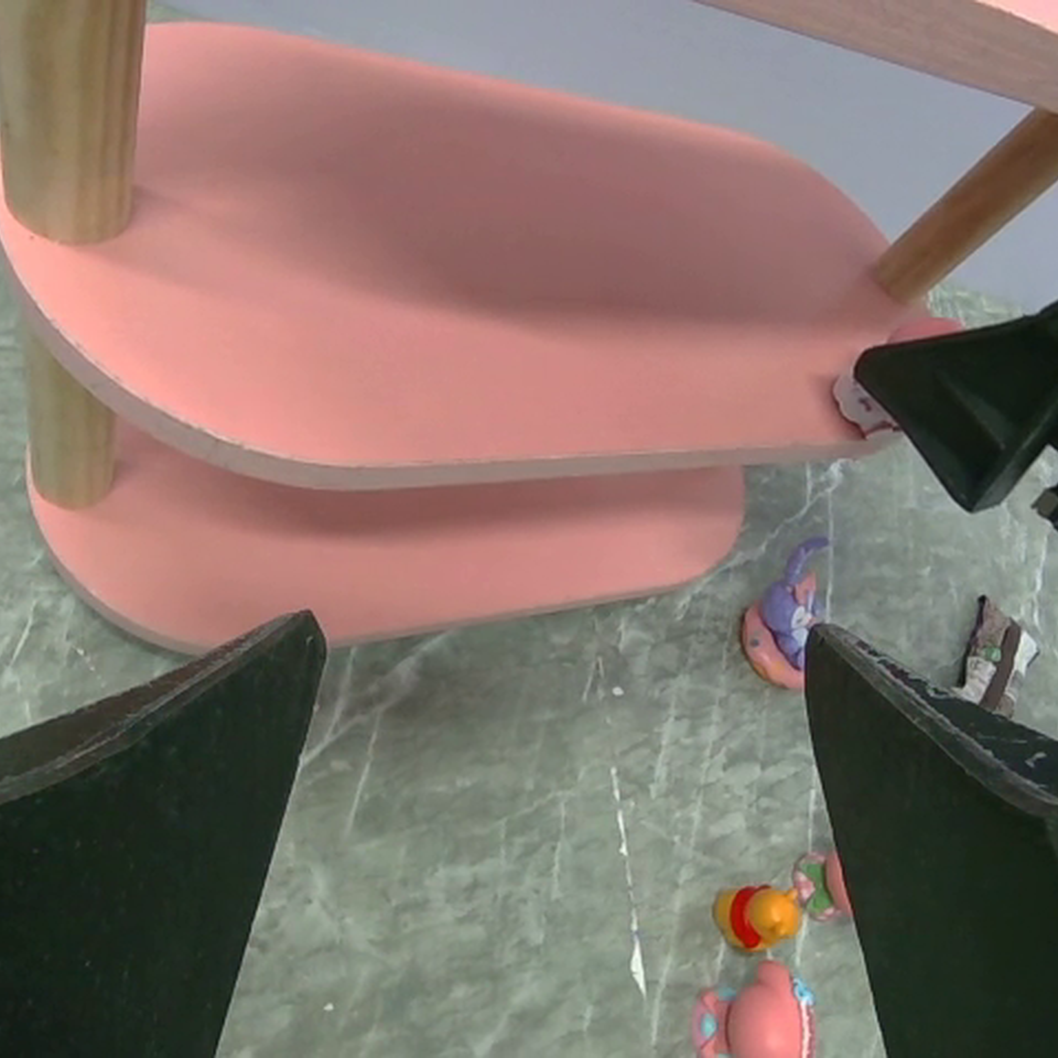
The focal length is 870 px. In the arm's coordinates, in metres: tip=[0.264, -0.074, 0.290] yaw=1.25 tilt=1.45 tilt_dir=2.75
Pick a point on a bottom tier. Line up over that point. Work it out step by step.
Bottom tier: at (195, 552)
Going straight down, the gripper lands at: (265, 882)
Gap right in the image ≈ -0.062 m
Gap up in the image ≈ 0.128 m
Image right, in the arm's axes = (cos(yaw), sin(yaw)) = (cos(1.25), sin(1.25)) = (0.315, 0.949)
Image up, in the arm's axes = (-sin(yaw), cos(yaw)) = (-0.949, 0.315)
Move = gap right × image right + gap up × image up = -0.062 × (0.315, 0.949) + 0.128 × (-0.949, 0.315) = (-0.141, -0.019) m
New position = tip + move = (0.264, -0.074) + (-0.141, -0.019) = (0.123, -0.093) m
Distance to move = √((-0.141)² + (-0.019)²) = 0.142 m
Lined up before the move (within 0.02 m)? 0.142 ≥ 0.02, so no
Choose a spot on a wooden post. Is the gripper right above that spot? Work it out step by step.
Wooden post: at (1043, 148)
Going straight down, the gripper lands at: (265, 882)
Gap right in the image ≈ 0.207 m
Gap up in the image ≈ 0.264 m
Image right, in the arm's axes = (cos(yaw), sin(yaw)) = (cos(1.25), sin(1.25)) = (0.315, 0.949)
Image up, in the arm's axes = (-sin(yaw), cos(yaw)) = (-0.949, 0.315)
Move = gap right × image right + gap up × image up = 0.207 × (0.315, 0.949) + 0.264 × (-0.949, 0.315) = (-0.185, 0.280) m
New position = tip + move = (0.264, -0.074) + (-0.185, 0.280) = (0.079, 0.206) m
Distance to move = √((-0.185)² + 0.280²) = 0.336 m
Lined up (within 0.02 m)? 0.336 ≥ 0.02, so no
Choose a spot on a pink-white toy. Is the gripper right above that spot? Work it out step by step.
Pink-white toy: at (763, 1019)
Going straight down, the gripper lands at: (265, 882)
Gap right in the image ≈ 0.218 m
Gap up in the image ≈ -0.045 m
Image right, in the arm's axes = (cos(yaw), sin(yaw)) = (cos(1.25), sin(1.25)) = (0.315, 0.949)
Image up, in the arm's axes = (-sin(yaw), cos(yaw)) = (-0.949, 0.315)
Move = gap right × image right + gap up × image up = 0.218 × (0.315, 0.949) + (-0.045) × (-0.949, 0.315) = (0.111, 0.193) m
New position = tip + move = (0.264, -0.074) + (0.111, 0.193) = (0.375, 0.119) m
Distance to move = √(0.111² + 0.193²) = 0.223 m
Lined up (within 0.02 m)? 0.223 ≥ 0.02, so no
